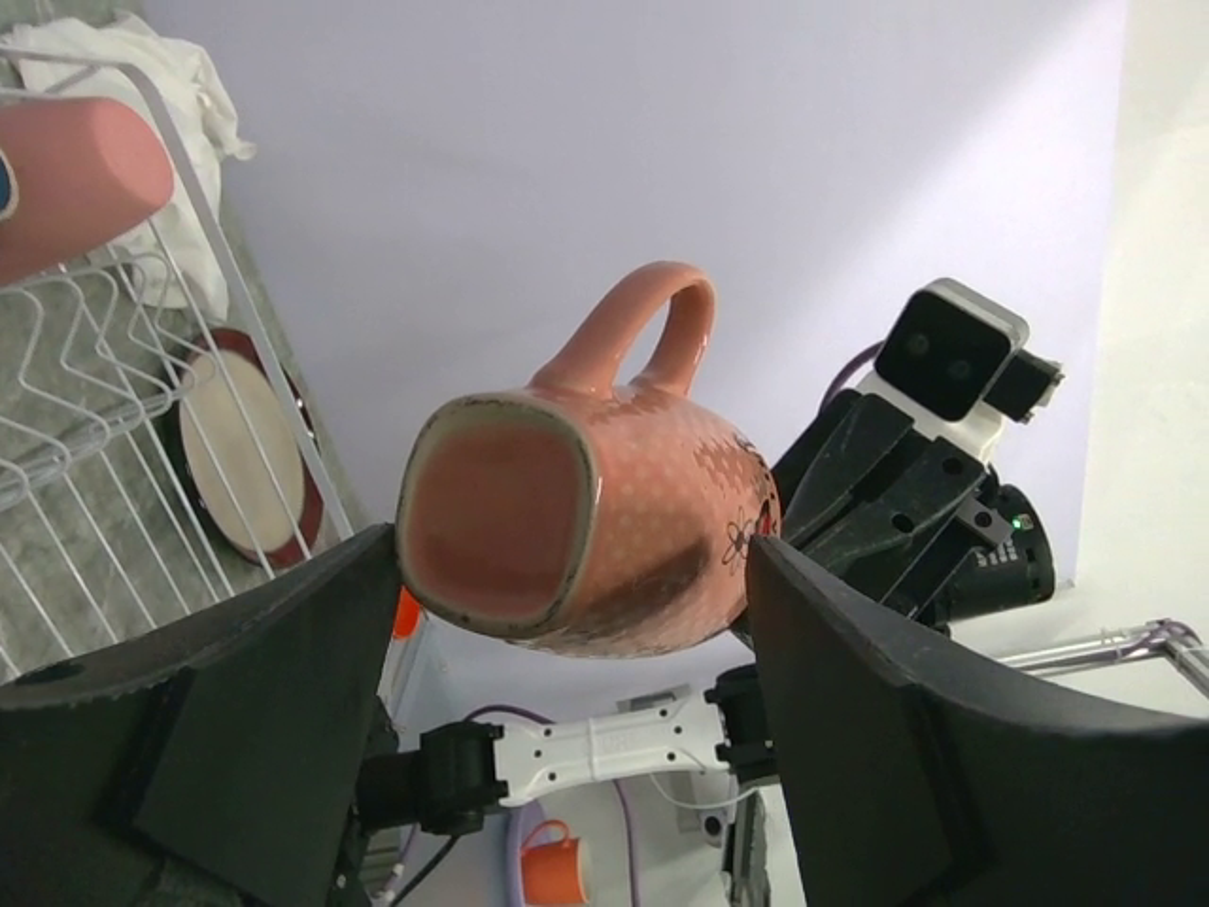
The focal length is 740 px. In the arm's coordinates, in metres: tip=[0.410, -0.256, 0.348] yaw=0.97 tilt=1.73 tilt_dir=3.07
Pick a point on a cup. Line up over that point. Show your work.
Cup: pixel (580, 514)
Going straight down, the gripper lands at: (572, 546)
Gap right in the image ≈ -0.016 m
Gap up in the image ≈ -0.024 m (measured parallel to the ground, though from here the point appears above the landing spot)
Image right, in the arm's axes = (cos(yaw), sin(yaw)) = (cos(0.97), sin(0.97)) = (0.565, 0.825)
Image up, in the arm's axes = (-sin(yaw), cos(yaw)) = (-0.825, 0.565)
Move = gap right × image right + gap up × image up = -0.016 × (0.565, 0.825) + (-0.024) × (-0.825, 0.565) = (0.011, -0.027) m
Goal = tip + move = (0.410, -0.256) + (0.011, -0.027) = (0.421, -0.283) m
Distance to move = √(0.011² + (-0.027)²) = 0.029 m
Lined up already (within 0.02 m)? 0.029 ≥ 0.02, so no
